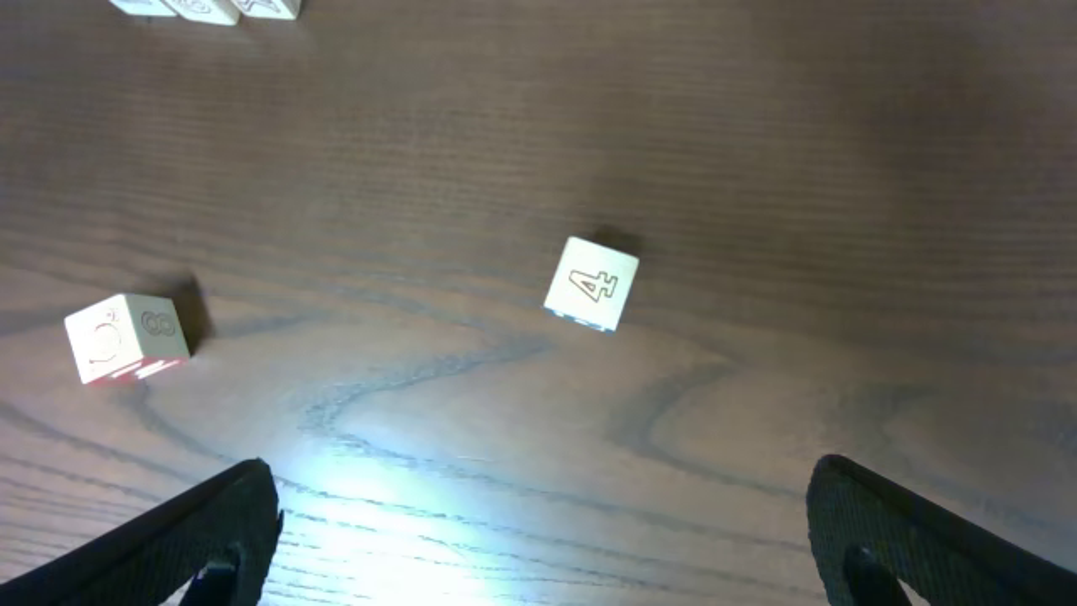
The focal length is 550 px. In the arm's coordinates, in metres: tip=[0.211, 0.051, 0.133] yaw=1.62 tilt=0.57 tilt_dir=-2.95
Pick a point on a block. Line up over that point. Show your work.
Block: pixel (125, 334)
Going straight down, the gripper lands at: (563, 426)
Error right in the image ≈ -0.185 m
Error up in the image ≈ 0.037 m
Image right, in the arm's axes = (cos(yaw), sin(yaw)) = (cos(1.62), sin(1.62)) = (-0.049, 0.999)
Image up, in the arm's axes = (-sin(yaw), cos(yaw)) = (-0.999, -0.049)
Move = error right × image right + error up × image up = -0.185 × (-0.049, 0.999) + 0.037 × (-0.999, -0.049) = (-0.028, -0.187) m
New position = tip + move = (0.211, 0.051) + (-0.028, -0.187) = (0.183, -0.136) m
Distance to move = √((-0.028)² + (-0.187)²) = 0.189 m
Already lined up (within 0.02 m)? 0.189 ≥ 0.02, so no
